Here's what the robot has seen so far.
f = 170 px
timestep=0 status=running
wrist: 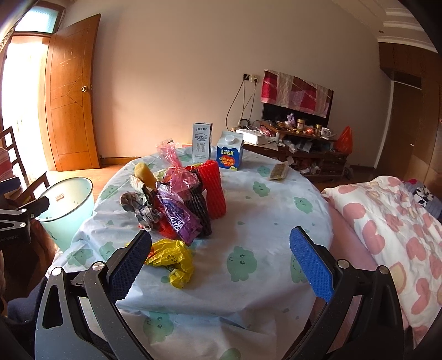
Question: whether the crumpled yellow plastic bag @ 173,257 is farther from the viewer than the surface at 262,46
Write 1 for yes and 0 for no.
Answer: 0

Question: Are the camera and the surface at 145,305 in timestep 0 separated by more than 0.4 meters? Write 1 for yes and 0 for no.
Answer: 0

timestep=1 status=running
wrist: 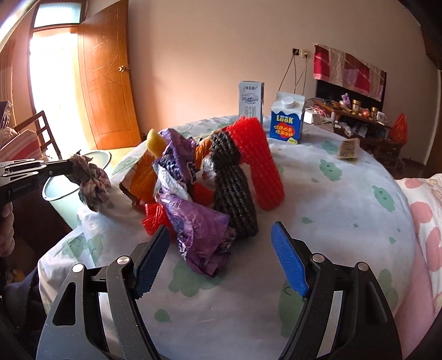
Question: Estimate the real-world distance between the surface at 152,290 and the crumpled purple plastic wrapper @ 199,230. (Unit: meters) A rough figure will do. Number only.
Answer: 0.07

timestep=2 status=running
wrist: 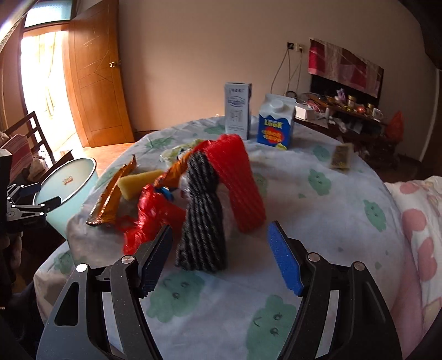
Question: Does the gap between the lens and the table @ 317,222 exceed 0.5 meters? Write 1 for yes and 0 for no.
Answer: 0

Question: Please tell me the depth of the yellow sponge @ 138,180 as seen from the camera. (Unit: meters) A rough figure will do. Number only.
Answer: 0.22

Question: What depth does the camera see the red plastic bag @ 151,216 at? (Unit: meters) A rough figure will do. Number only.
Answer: 0.17

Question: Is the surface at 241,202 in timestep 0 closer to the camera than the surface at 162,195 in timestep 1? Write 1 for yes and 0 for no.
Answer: 0

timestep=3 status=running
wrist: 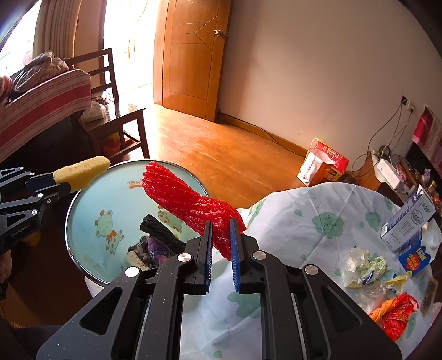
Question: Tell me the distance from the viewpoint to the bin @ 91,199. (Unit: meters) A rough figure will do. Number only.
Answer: 0.23

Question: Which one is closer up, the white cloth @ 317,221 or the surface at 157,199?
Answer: surface at 157,199

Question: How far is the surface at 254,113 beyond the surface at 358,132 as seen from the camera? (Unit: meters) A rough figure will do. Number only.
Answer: 0.50

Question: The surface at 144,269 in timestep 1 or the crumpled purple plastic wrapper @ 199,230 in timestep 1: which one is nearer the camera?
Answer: surface at 144,269 in timestep 1

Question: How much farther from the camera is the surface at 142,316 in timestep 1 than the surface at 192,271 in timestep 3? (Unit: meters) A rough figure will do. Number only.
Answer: 0.02

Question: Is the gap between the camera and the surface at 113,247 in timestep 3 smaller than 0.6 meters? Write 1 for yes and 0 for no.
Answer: 1

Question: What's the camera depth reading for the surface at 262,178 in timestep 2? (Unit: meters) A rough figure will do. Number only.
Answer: 0.27

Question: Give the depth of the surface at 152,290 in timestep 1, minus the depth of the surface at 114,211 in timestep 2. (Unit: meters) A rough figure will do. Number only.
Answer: -0.08

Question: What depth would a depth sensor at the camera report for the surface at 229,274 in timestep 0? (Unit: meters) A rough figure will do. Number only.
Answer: 0.21

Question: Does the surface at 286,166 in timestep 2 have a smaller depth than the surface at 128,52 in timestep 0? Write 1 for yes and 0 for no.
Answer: 1

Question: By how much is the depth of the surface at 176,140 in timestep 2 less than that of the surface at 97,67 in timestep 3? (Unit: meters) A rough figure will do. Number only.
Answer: 0.61

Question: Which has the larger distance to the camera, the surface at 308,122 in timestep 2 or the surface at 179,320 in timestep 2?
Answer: surface at 308,122 in timestep 2

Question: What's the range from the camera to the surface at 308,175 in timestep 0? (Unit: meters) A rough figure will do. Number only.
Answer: 1.73

